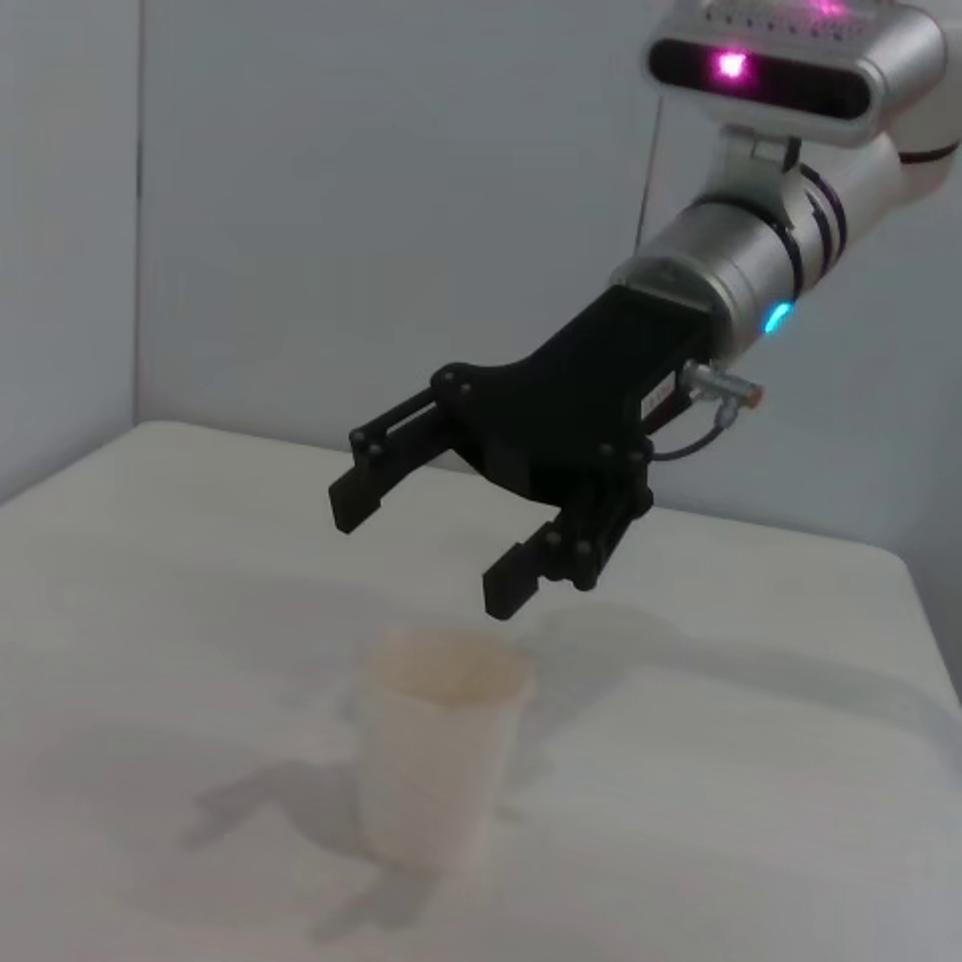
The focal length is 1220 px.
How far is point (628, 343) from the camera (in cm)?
43.7
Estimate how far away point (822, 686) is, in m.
0.684
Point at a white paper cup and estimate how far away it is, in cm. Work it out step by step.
Pixel: (425, 802)
Edge pixels: (391, 860), (461, 632)
Apparent size = sqrt((461 - 391)^2 + (860 - 632)^2) = 239 px
Actual size: about 9.7 cm
Distance from the camera = focal length * actual size / apparent size = 1220 * 9.7 / 239 = 49.5 cm
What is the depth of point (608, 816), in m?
0.542
